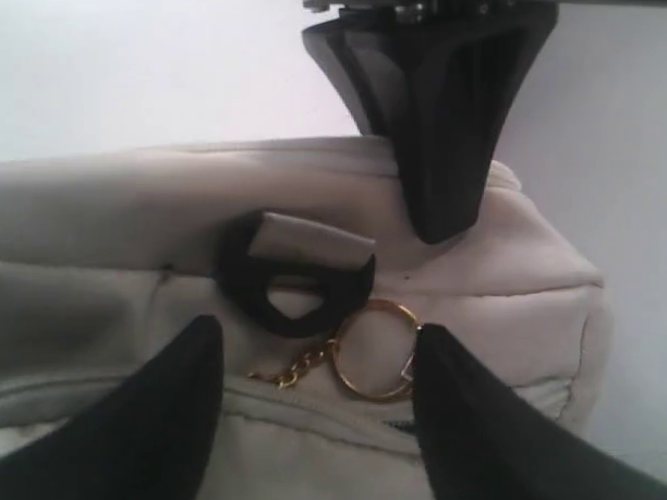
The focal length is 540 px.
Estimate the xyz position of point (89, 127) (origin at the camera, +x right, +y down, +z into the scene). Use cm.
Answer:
(-13.3, -6.7, 29.1)

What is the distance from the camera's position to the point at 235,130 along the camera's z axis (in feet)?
1.18

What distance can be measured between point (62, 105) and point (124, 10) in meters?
0.09

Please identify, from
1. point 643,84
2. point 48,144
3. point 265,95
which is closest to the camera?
point 48,144

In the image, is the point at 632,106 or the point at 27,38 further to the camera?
the point at 632,106

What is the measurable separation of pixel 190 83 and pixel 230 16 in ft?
0.28

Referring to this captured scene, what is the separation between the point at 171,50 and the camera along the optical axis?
351 mm

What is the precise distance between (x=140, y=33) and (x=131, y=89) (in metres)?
0.05

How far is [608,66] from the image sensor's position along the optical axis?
2.766ft

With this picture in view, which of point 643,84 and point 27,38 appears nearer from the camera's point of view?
point 27,38

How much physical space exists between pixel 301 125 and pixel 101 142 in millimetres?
155

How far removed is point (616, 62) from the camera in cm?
83.5

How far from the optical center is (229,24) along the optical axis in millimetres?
397

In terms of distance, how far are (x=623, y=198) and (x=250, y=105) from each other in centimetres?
66.1

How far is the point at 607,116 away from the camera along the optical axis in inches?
33.06

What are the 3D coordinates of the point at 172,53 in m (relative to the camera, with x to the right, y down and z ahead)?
(-0.106, -0.130, 0.351)

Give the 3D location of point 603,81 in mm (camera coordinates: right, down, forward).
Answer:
(425, -267, 849)

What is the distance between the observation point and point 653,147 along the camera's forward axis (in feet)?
2.60

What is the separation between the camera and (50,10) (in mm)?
304

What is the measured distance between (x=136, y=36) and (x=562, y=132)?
0.75 meters

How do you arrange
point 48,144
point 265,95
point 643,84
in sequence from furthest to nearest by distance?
point 643,84 > point 265,95 > point 48,144

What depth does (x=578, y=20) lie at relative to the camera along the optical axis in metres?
0.89

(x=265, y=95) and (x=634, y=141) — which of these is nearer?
(x=265, y=95)
